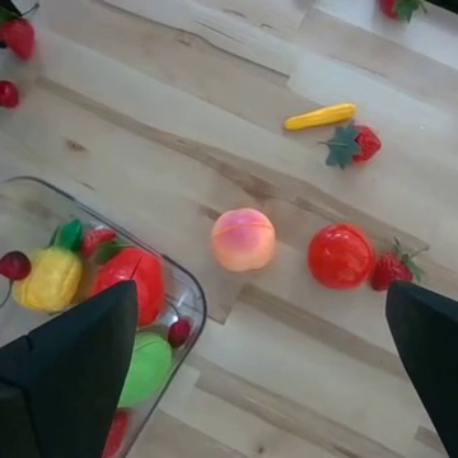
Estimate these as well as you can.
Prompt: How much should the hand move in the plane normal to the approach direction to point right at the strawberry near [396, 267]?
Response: right by 4.8 in and down by 3.7 in

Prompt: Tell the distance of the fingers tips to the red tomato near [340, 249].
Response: approx. 9.2 in

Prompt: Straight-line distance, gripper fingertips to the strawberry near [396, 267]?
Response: approx. 10.2 in

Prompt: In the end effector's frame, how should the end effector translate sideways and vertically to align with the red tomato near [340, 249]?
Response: right by 2.9 in and down by 3.0 in

